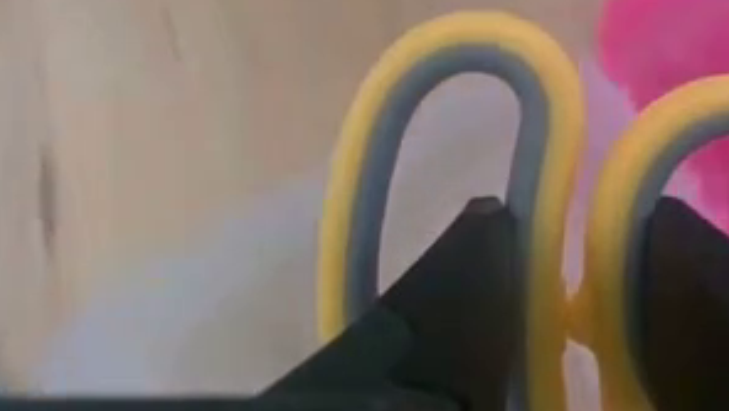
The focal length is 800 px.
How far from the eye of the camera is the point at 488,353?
0.265 ft

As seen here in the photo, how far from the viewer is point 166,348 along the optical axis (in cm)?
19.2

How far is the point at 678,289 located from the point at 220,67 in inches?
6.15

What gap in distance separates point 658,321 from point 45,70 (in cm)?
18.1

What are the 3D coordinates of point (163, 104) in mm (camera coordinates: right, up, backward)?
(-50, 26, -213)

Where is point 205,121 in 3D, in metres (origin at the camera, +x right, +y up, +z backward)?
(-0.039, 0.022, -0.211)

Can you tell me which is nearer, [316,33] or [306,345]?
[306,345]

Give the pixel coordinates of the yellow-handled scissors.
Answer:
[572, 136]

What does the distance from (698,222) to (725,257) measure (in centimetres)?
1.0

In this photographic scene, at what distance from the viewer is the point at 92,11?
22.2 cm

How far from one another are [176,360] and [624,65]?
0.125 meters

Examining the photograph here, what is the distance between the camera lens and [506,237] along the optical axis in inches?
3.64

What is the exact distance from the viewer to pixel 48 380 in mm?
198

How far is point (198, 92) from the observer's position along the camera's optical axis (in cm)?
21.3

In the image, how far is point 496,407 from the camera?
3.44 inches

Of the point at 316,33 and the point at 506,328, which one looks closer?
the point at 506,328

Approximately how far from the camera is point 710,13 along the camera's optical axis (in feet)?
0.632

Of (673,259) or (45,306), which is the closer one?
(673,259)
